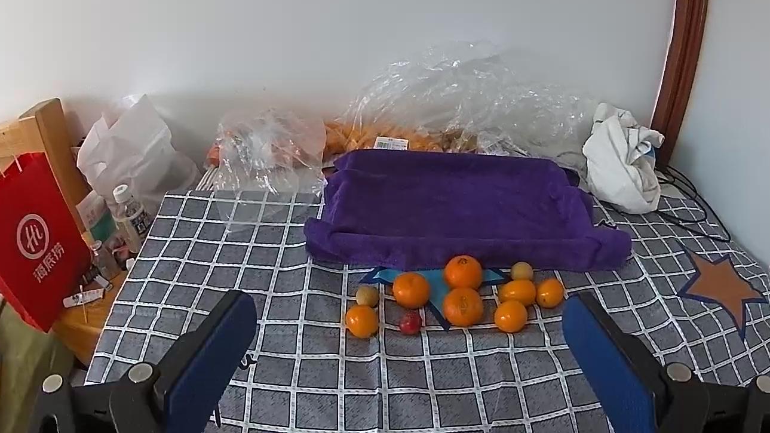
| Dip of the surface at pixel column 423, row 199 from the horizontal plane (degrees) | 2° |
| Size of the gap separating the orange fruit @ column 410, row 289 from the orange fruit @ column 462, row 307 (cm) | 2 cm |
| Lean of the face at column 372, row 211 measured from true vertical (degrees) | 64° |
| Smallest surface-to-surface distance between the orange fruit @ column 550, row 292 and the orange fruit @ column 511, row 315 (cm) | 3 cm |
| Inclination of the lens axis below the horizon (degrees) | 39° |
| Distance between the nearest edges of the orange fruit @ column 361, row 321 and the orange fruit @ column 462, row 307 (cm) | 7 cm |
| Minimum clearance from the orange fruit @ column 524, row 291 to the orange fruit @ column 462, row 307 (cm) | 3 cm |
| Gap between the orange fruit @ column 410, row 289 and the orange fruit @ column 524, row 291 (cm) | 8 cm |
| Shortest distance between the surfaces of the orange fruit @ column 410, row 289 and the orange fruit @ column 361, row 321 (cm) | 3 cm |
